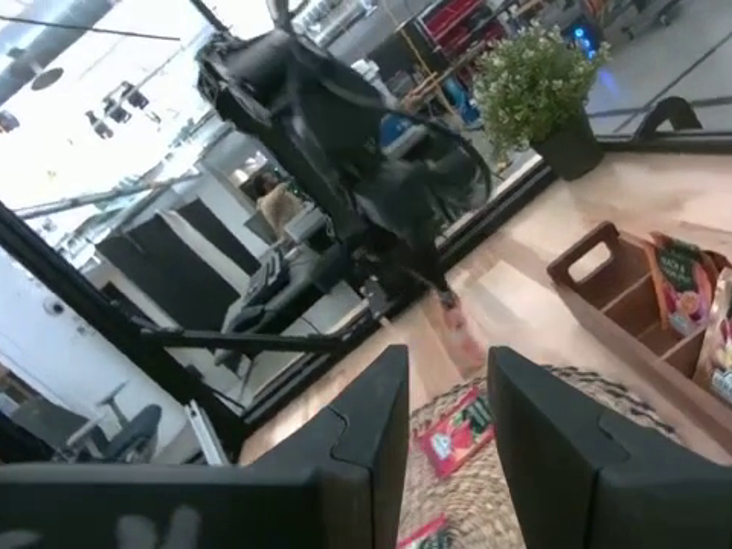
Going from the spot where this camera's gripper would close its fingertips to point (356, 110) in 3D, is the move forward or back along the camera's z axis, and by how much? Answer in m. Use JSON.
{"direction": "forward", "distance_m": 0.268}

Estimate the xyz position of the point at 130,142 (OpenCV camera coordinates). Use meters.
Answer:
(-2.083, -1.171, 4.544)

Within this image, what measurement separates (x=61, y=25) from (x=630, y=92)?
4.35m

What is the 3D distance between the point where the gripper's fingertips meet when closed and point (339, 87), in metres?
0.31

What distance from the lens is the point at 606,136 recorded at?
2.219ft

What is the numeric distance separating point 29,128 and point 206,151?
137.0 centimetres

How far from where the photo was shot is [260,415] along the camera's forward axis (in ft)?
2.67

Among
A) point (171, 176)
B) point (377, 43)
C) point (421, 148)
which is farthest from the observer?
point (171, 176)

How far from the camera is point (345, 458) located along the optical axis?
6.0 cm

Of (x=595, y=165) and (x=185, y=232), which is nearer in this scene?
(x=595, y=165)

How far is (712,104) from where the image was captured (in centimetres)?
253.2

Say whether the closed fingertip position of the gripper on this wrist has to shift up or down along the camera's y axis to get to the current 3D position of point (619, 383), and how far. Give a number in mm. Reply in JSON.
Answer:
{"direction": "down", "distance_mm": 61}

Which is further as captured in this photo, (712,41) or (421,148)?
(712,41)

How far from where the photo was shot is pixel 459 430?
431mm

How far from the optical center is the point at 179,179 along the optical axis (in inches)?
184.57

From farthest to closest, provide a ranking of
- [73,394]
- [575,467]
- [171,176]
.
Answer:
[171,176] → [73,394] → [575,467]

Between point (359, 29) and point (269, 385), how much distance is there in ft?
13.34

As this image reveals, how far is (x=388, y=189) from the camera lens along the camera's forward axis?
1.324 ft

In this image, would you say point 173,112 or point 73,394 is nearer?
point 73,394

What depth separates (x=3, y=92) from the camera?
13.298 ft

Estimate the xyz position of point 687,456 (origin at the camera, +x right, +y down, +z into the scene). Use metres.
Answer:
(0.039, 0.022, 0.058)

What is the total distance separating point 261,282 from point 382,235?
0.94 m

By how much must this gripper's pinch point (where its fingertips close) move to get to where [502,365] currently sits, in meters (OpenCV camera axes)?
(0.008, -0.002, -0.016)

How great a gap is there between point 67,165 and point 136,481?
5143 millimetres

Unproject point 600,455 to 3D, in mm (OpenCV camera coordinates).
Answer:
(29, 22, 59)

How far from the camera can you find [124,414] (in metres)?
3.61

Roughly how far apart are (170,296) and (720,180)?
415.1 centimetres
